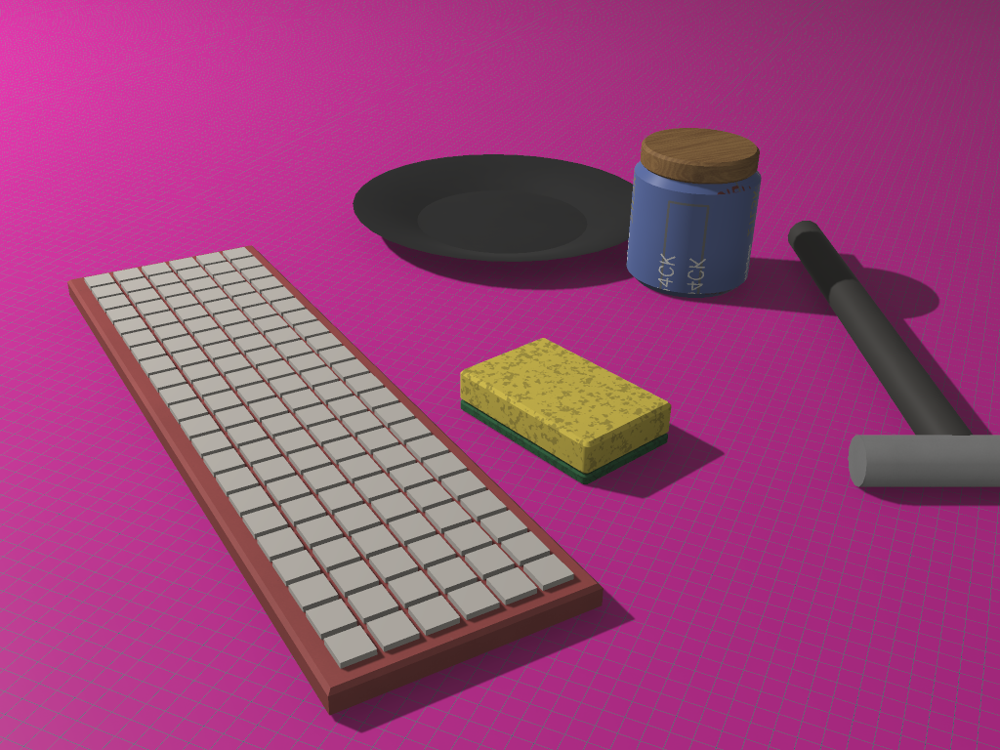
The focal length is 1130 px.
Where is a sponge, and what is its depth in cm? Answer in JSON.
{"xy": [565, 409], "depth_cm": 60.0}
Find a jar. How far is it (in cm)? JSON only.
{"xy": [693, 212], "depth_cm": 74.9}
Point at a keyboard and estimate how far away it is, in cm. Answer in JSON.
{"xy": [326, 479], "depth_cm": 55.4}
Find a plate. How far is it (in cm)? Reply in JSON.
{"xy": [498, 207], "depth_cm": 91.8}
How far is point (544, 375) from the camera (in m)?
0.63
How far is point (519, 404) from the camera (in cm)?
60.5
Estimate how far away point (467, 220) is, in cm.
89.2
